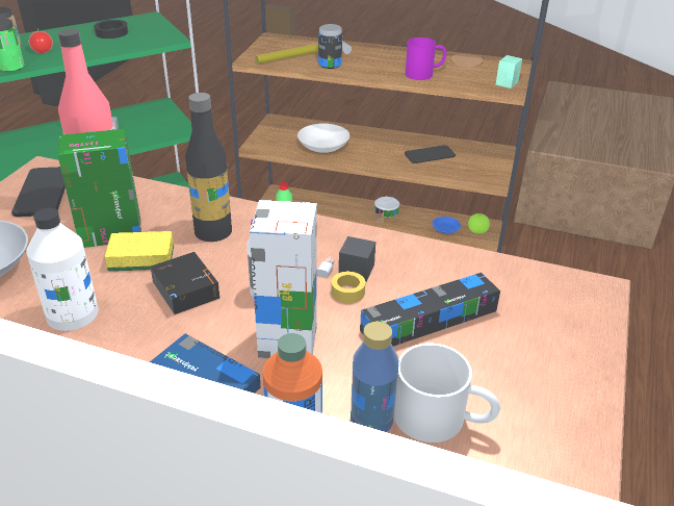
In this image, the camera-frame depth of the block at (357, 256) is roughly 40.5 inches.
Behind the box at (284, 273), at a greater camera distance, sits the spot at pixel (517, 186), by 70.9 inches.
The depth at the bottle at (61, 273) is 35.4 inches.
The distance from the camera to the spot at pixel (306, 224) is 32.0 inches.
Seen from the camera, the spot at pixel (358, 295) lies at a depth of 39.6 inches.
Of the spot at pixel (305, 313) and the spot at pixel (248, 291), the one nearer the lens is the spot at pixel (305, 313).
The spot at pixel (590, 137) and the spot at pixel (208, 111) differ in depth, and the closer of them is the spot at pixel (208, 111).
